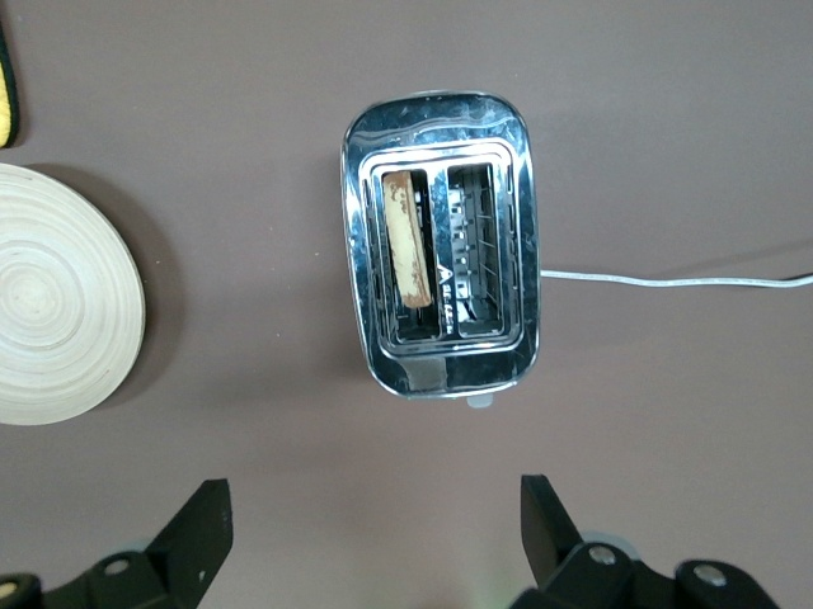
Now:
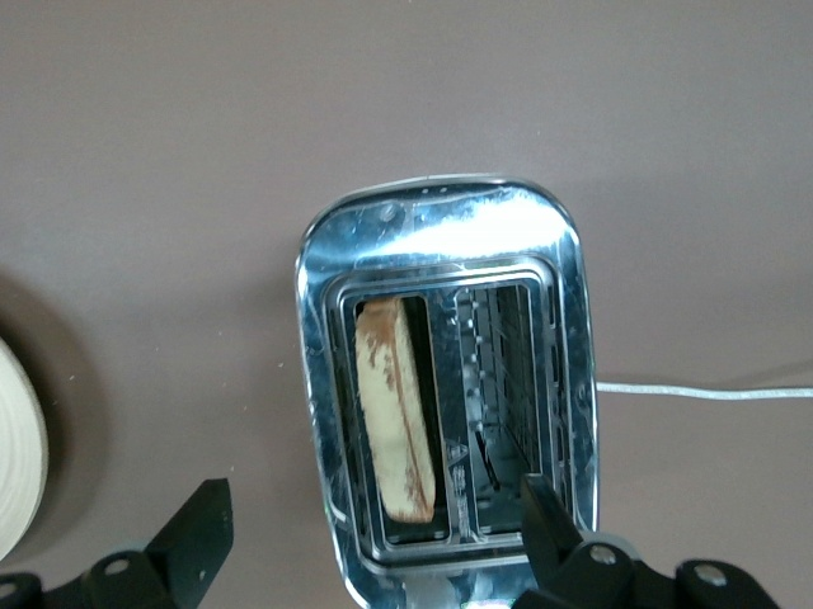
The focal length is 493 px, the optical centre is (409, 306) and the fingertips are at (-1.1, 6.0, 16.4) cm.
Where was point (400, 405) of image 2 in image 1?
[410, 222]
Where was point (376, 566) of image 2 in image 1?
[391, 355]
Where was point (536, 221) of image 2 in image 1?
[500, 120]
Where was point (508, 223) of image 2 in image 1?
[482, 121]
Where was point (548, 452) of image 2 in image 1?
[506, 277]
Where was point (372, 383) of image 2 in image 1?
[393, 210]
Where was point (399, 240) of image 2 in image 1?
[410, 131]
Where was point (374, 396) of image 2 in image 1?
[394, 218]
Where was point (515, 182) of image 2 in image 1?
[487, 94]
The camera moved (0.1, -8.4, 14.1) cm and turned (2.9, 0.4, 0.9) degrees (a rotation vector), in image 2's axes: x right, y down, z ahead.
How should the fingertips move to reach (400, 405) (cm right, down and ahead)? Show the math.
Same point in image 1: (410, 222)
Lens distortion: small
Corrected for the turn = (410, 222) rotated by (-2.9, -0.4, -0.9) degrees = (405, 247)
Shift in y = 247 - 405 = -158 px
Pixels from centre = 247 - 306 = -59 px
Depth = (focal length × move down - pixels from centre × move ahead) / shift = (493 × (-8.4) - (-59) × 14.1) / (-158) = (-4141.2 - (-831.9)) / (-158) = -3309.3 / (-158) = 20.9 cm
Right of the camera = (x - centre x) × depth / focal length = (400 - 409) × 20.9 / 493 = -0.4 cm
Down from the camera = (y - centre y) × depth / focal length = (405 - 306) × 20.9 / 493 = 4.2 cm
From the fingertips = (right, down, depth) - fingertips = (-0.4, 4.2, 20.9) - (-1.1, 6.0, 16.4) = (0.7, -1.8, 4.5) cm
Between the fingers? no
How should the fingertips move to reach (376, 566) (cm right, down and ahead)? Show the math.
Same point in image 1: (391, 355)
Lens distortion: small
Corrected for the turn = (391, 355) rotated by (-2.9, -0.4, -0.9) degrees = (388, 381)
Shift in y = 381 - 566 = -185 px
Pixels from centre = 381 - 306 = 75 px
Depth = (focal length × move down - pixels from centre × move ahead) / shift = (493 × (-8.4) - 75 × 14.1) / (-185) = (-4141.2 - 1057.5) / (-185) = -5198.7 / (-185) = 28.1 cm
Right of the camera ≈ -1.9 cm
Down from the camera ≈ 15.0 cm
From the fingertips = (right, down, depth) - fingertips = (-1.9, 15.0, 28.1) - (-1.1, 6.0, 16.4) = (-0.8, 9.0, 11.7) cm
Between the fingers? no
